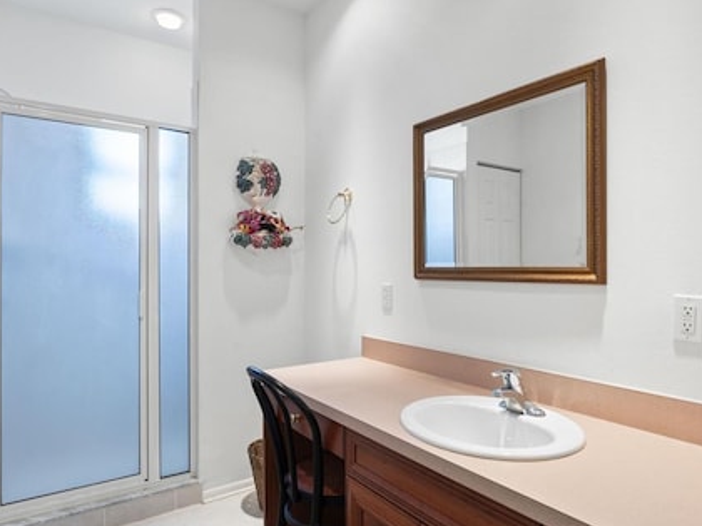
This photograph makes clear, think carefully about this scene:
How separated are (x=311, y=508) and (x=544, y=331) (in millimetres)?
991

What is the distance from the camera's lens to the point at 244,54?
2.76 m

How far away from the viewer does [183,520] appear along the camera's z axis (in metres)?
2.42

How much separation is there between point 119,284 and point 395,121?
5.24 ft

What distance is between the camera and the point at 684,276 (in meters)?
1.19

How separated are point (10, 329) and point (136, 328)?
0.52m

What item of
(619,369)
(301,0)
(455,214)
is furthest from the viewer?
(301,0)

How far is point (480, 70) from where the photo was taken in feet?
5.87

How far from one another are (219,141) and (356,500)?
6.51 ft

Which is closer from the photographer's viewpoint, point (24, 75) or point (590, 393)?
point (590, 393)

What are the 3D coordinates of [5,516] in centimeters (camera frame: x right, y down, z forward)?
(-156, 115, 224)

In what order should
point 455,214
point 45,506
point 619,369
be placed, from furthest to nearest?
point 45,506, point 455,214, point 619,369

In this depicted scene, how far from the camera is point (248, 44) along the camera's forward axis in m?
2.77

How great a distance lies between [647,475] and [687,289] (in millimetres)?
488

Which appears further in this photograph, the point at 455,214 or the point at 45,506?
the point at 45,506

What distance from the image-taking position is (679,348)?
1.19 m

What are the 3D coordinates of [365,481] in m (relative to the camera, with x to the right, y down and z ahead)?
(0.05, 0.65, 1.42)

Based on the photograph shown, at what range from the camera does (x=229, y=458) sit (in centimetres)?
269

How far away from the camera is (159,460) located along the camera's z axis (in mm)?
2579

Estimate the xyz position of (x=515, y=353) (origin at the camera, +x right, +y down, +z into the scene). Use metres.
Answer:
(0.57, 0.31, 1.62)

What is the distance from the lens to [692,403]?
45.5 inches

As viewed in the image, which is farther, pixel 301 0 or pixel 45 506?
pixel 301 0

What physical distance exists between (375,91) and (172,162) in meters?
1.17
